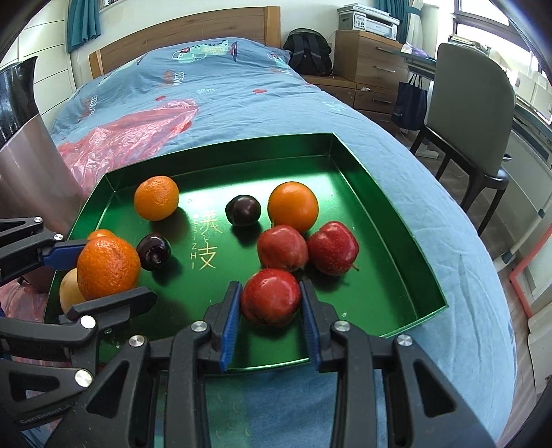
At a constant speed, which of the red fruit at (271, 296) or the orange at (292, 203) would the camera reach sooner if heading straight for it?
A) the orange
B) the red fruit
B)
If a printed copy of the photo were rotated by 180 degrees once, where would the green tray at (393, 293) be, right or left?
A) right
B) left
B)
